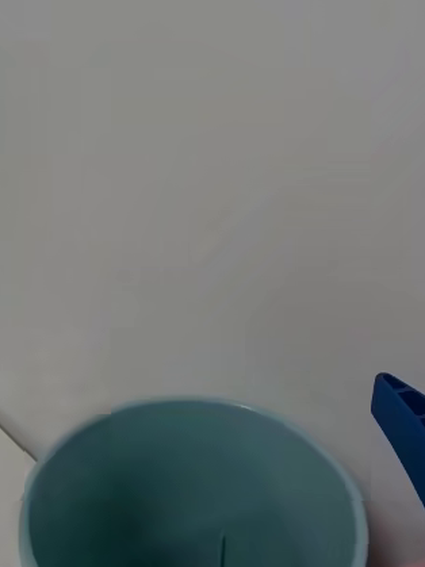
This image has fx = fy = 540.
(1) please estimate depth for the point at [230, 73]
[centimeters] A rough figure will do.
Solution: 30
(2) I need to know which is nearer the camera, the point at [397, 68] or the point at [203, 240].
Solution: point at [397, 68]
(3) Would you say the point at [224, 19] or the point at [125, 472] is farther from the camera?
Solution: point at [125, 472]
